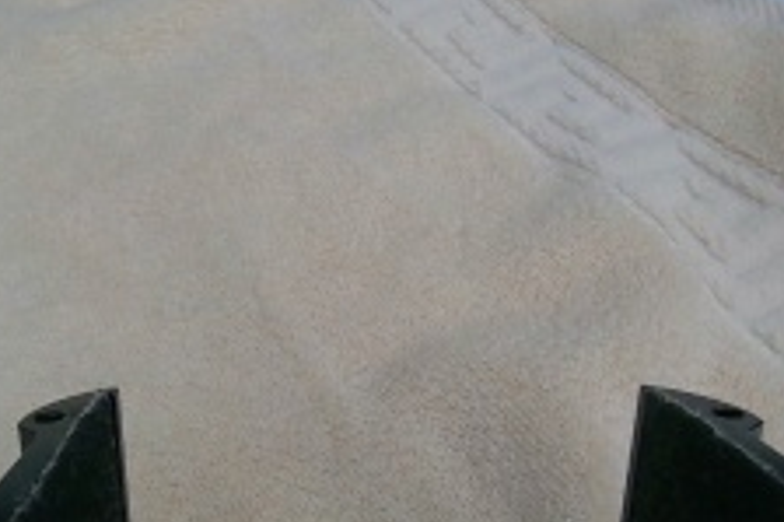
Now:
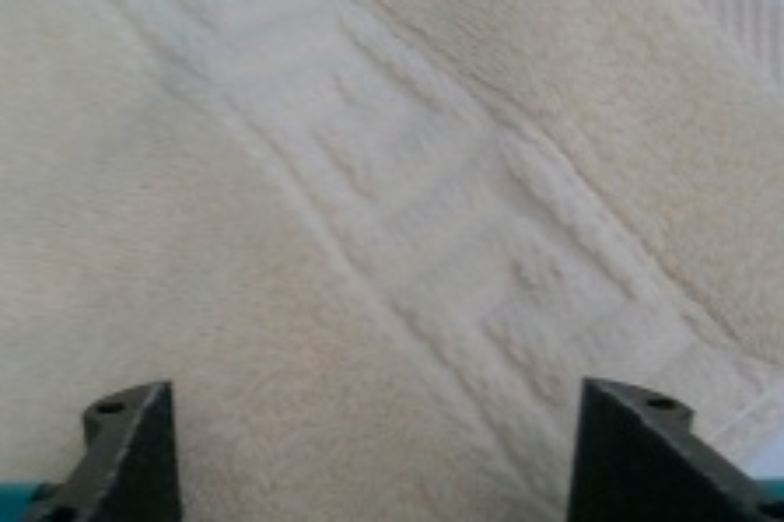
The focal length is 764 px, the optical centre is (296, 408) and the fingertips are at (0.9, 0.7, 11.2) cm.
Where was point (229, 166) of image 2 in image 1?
[634, 227]
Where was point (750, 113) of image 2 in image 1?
out of view
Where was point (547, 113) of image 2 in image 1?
out of view
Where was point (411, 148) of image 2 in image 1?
[750, 230]
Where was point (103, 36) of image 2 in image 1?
[512, 143]
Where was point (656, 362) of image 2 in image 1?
out of view
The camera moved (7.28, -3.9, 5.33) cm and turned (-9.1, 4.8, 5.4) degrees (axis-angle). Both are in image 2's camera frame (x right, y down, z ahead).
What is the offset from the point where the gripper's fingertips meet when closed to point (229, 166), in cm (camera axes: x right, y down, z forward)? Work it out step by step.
Match in image 1: (634, 227)
Lens distortion: small
Without the rotation = (634, 227) rotated by (9.1, -4.8, -5.4) degrees = (552, 72)
Disparity in x = 552 - 229 = 323 px
Pixels from centre = 552 - 296 = 256 px
Depth = (focal length * move right - pixels from centre * move ahead) / disparity = (764 * 7.28 - 256 * 5.33) / 323 = (5561.92 - 1364.48) / 323 = 4197.44 / 323 = 13.0 cm
Right of the camera = (x - centre x) * depth / focal length = (229 - 296) * 13.0 / 764 = -1.1 cm
Down from the camera = (y - centre y) * depth / focal length = (166 - 408) * 13.0 / 764 = -4.1 cm
Offset = (right, down, depth) - fingertips = (-1.1, -4.1, 13.0) - (0.9, 0.7, 11.2) = (-2.0, -4.8, 1.8) cm
Between the fingers? no
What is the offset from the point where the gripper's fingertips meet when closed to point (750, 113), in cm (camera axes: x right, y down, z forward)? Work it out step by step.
Match in image 1: out of view, so can't triangulate
Depth ~ 13.8 cm
Right of the camera = (x - centre x) * depth / focal length = (750 - 296) * 13.8 / 764 = 8.2 cm
Down from the camera = (y - centre y) * depth / focal length = (113 - 408) * 13.8 / 764 = -5.3 cm
Offset = (right, down, depth) - fingertips = (8.2, -5.3, 13.8) - (0.9, 0.7, 11.2) = (7.3, -6.0, 2.6) cm
Between the fingers? no
